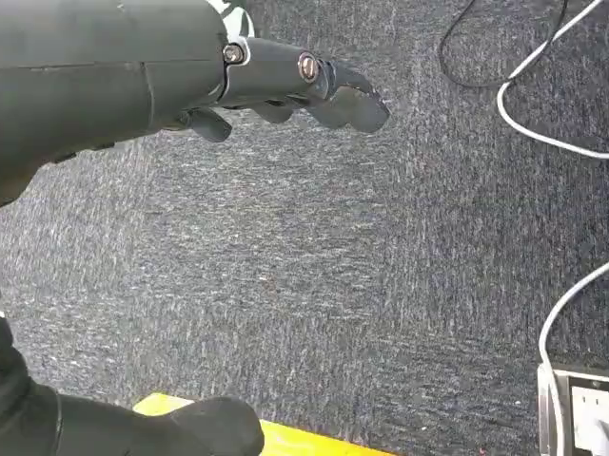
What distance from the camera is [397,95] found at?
605 millimetres

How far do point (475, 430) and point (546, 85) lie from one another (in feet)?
1.421

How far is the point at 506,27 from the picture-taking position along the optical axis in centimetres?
57.4

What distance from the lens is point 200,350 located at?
60.9 cm

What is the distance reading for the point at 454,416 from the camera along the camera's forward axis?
18.81 inches

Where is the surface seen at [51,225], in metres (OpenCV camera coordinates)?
(-0.510, -0.005, 0.785)

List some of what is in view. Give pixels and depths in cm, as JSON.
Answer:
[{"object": "floor socket", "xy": [603, 413], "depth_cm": 42.7}]

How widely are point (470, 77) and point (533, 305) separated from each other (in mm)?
312

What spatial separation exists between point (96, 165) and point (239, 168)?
0.328 m

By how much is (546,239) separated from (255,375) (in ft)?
1.344

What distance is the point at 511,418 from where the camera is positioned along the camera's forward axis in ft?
1.507

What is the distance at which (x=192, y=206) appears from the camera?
0.680 metres

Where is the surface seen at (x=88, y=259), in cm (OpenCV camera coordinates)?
(-40.4, 5.9, 73.0)

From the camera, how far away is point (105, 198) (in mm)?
754

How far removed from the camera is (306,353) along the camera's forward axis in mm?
554
